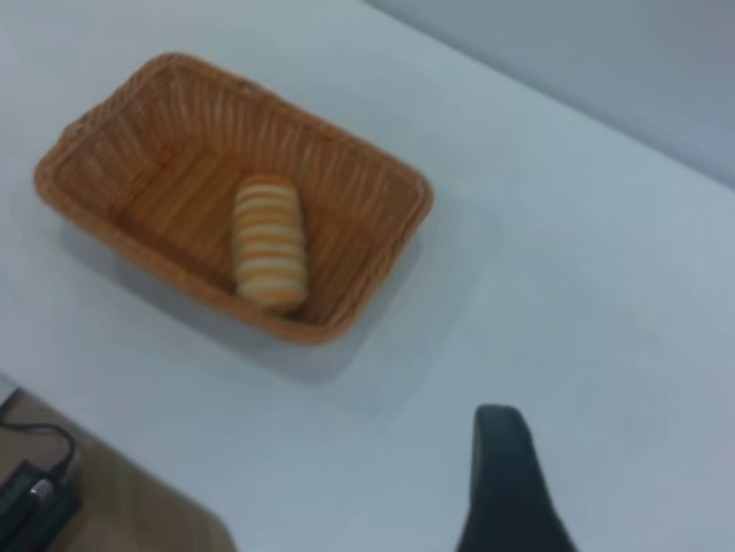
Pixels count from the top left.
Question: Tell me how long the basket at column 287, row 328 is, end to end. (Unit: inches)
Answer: Approx. 11.7 in

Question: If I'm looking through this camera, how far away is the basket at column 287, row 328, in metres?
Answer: Approx. 0.542 m

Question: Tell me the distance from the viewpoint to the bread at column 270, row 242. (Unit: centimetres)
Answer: Approx. 60.7 cm

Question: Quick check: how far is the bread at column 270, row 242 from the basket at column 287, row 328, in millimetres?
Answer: Approx. 98 mm

